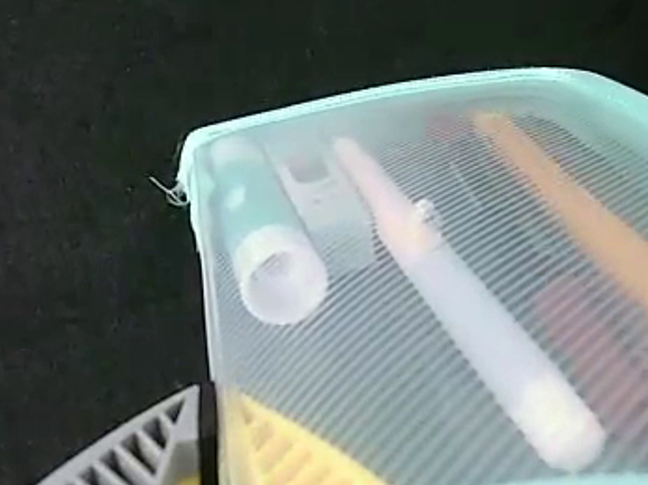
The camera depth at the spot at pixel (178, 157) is ten inches.
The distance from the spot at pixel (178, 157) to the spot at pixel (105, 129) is one inch.
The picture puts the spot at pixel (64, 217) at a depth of nine inches.
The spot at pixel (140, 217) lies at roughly nine inches from the camera.
